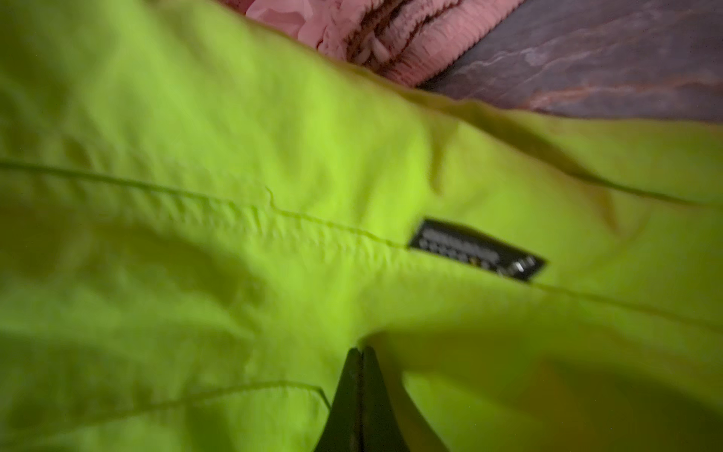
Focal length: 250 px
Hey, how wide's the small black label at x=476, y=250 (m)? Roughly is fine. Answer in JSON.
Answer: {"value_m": 0.01}
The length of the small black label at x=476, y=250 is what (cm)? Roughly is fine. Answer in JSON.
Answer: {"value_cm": 4}
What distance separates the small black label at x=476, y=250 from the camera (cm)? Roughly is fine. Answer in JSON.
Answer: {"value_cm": 9}
